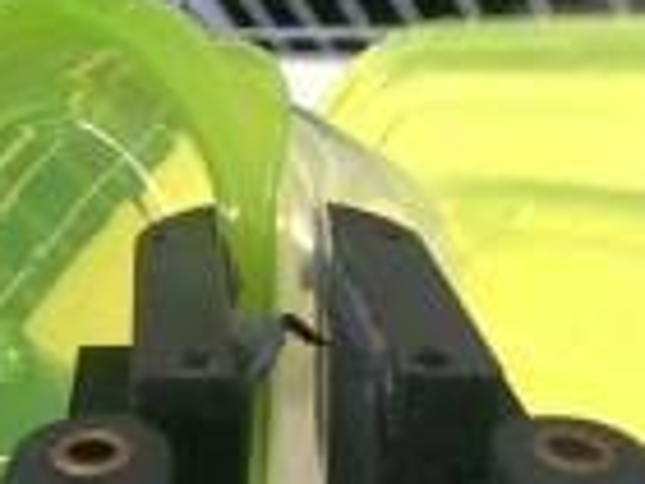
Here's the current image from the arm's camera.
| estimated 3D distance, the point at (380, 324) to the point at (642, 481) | 2.5 cm |
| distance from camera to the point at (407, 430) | 8.1 cm |
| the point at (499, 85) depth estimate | 25.3 cm |
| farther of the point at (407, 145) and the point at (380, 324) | the point at (407, 145) |
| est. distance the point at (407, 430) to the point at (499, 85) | 18.3 cm |
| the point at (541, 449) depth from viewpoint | 7.7 cm |
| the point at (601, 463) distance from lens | 7.6 cm |
